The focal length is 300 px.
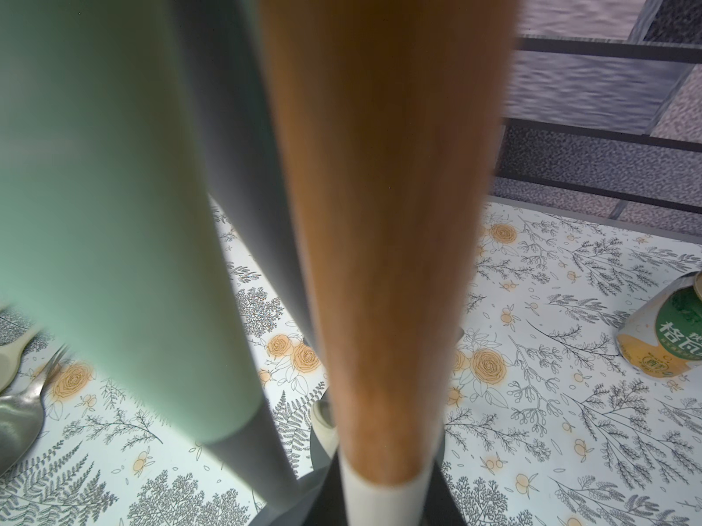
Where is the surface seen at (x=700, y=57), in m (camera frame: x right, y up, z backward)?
(0.394, 0.217, -0.296)

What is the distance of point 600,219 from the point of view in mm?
453

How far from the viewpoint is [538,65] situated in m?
0.37

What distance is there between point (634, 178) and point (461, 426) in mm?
431

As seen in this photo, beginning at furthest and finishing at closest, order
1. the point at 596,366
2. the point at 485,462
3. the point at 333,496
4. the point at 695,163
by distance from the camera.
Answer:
the point at 695,163
the point at 596,366
the point at 485,462
the point at 333,496

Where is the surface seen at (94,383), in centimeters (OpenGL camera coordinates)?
(-31.2, -13.9, -39.3)

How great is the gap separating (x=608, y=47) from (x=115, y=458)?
71.0 centimetres

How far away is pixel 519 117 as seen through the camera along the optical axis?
0.42 m

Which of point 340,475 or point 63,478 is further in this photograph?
point 63,478

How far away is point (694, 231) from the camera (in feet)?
1.35

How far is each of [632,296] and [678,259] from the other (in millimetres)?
107

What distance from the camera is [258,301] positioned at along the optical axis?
43.3 centimetres

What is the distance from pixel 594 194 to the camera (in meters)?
0.45

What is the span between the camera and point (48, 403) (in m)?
0.39

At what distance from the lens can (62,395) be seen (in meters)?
0.39

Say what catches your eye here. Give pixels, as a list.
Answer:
- wood-handled spatula [386,229]

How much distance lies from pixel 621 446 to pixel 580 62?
418 mm

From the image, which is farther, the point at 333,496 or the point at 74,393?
the point at 74,393
